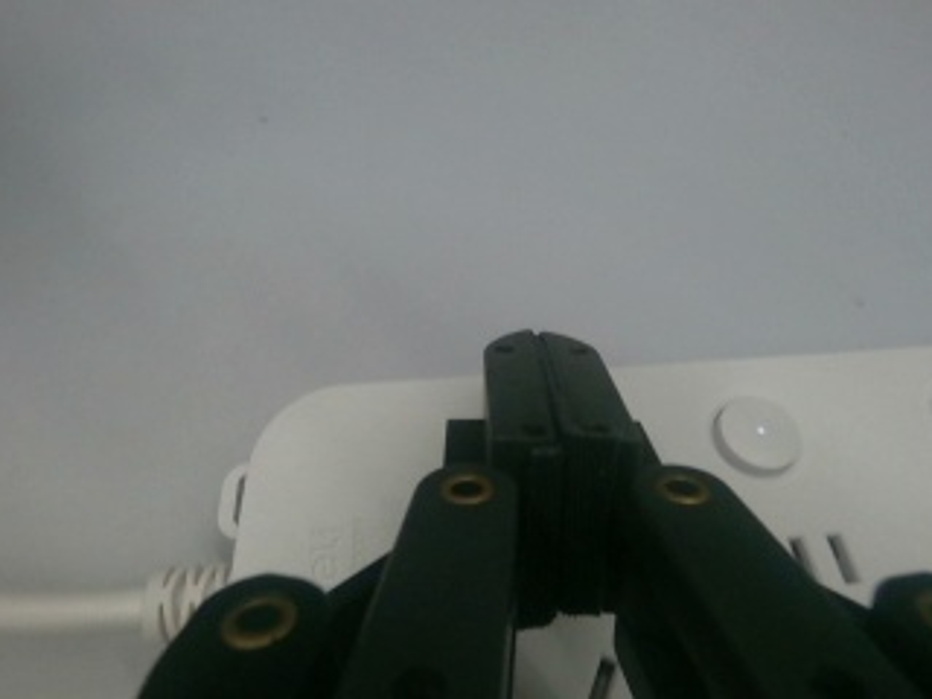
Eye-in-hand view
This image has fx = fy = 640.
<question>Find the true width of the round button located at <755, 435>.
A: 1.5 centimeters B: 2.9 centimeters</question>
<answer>A</answer>
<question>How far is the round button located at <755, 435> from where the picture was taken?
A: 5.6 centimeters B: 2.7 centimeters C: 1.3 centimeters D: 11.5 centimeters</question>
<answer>D</answer>
